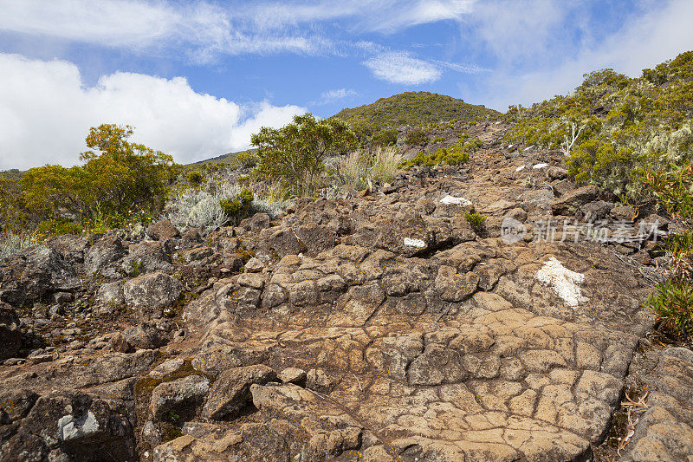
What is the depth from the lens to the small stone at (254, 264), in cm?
560.2
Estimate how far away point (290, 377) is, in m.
3.176
